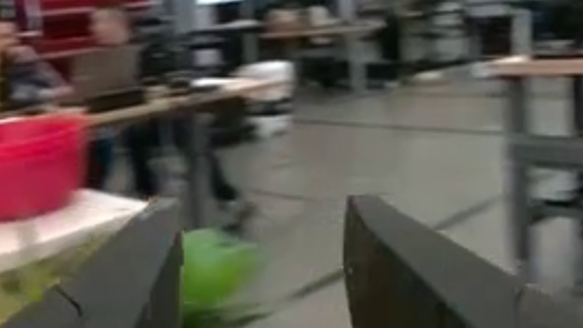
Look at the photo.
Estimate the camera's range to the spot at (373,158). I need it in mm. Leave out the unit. 4578
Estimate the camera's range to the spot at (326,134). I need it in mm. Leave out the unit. 5316
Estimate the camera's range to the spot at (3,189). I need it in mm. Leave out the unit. 494
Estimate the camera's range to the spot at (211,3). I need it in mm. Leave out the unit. 5419
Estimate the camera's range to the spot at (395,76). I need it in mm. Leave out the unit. 5933
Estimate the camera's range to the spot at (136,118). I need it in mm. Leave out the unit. 2591
